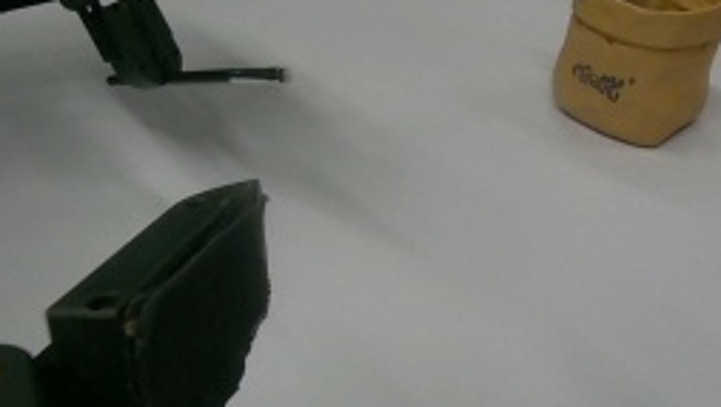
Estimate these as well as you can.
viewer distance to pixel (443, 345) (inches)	9.0
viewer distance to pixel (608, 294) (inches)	9.3
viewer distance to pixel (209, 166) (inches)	13.4
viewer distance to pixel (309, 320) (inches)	9.8
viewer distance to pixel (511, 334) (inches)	9.0
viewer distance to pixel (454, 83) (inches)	15.3
